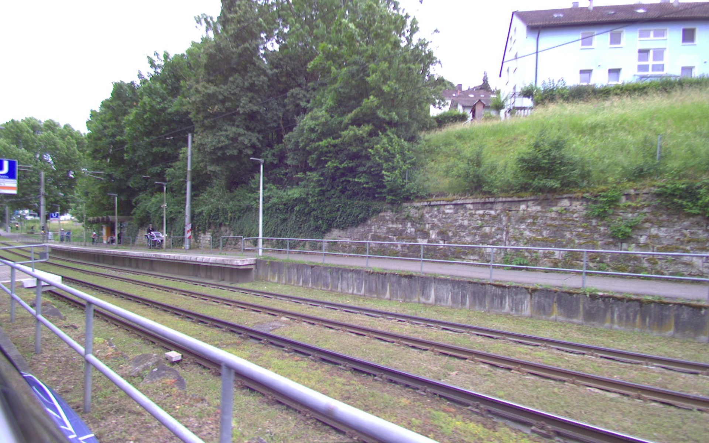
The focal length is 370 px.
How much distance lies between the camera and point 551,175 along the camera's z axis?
11.0m

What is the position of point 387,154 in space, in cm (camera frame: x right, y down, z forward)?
(149, -249, 1438)

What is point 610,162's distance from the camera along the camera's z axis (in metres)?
10.3

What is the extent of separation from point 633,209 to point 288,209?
13954mm

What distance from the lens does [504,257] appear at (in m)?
11.7

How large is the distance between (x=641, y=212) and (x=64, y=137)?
89871mm

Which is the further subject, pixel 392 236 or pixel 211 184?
pixel 211 184

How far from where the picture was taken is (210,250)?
931 inches

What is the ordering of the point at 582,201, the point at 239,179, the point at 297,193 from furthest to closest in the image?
the point at 239,179 > the point at 297,193 > the point at 582,201

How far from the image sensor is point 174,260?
18902mm

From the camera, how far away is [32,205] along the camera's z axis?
66852 mm

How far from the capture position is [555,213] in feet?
35.8

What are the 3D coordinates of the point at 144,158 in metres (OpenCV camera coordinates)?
(-16.38, -4.82, 29.56)

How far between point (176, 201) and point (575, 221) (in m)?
26.0

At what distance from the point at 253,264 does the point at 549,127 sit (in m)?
11.9

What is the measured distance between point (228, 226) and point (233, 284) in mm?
6906

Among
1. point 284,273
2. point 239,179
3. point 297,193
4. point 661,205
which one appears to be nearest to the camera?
point 661,205

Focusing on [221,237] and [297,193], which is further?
[221,237]

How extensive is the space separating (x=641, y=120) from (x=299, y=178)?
15.5 meters

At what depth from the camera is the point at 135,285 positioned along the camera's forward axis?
16.6m

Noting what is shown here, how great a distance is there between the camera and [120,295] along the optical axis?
1356 cm

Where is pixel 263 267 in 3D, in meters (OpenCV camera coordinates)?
(-3.52, 1.87, 15.21)

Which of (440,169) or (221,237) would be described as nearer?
(440,169)
